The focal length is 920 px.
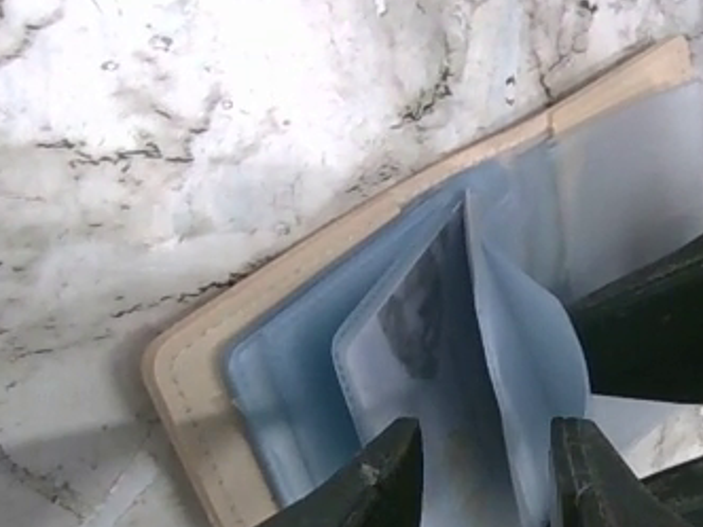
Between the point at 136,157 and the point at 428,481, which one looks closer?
the point at 136,157

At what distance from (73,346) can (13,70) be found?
0.039m

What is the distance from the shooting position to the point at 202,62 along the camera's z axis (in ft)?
0.486

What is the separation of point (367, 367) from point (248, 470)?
0.029 m

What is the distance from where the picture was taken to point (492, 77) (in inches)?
7.52

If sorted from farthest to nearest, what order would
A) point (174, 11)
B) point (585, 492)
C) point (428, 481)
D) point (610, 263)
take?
point (610, 263) > point (428, 481) > point (174, 11) > point (585, 492)

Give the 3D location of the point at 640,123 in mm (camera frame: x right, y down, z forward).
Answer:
(73, -36, 226)

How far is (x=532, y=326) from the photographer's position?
163 mm

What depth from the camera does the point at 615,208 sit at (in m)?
0.221

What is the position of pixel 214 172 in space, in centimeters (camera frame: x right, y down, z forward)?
(-2.1, -1.4, 15.3)

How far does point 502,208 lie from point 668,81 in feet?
0.245

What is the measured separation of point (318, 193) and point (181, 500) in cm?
5.8

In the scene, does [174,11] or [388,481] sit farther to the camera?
[174,11]

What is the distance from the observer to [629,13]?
219 millimetres

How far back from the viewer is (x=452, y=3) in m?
0.180

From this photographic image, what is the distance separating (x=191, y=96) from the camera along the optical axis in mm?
148

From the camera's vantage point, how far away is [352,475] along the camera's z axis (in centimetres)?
11.3

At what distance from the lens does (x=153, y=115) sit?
0.475ft

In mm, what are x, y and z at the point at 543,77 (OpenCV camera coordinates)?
(43, -41, 202)

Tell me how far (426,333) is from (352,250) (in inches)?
0.81

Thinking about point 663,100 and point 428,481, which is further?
point 663,100

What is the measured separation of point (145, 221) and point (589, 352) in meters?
0.097

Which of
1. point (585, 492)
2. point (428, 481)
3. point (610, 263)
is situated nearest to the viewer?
point (585, 492)
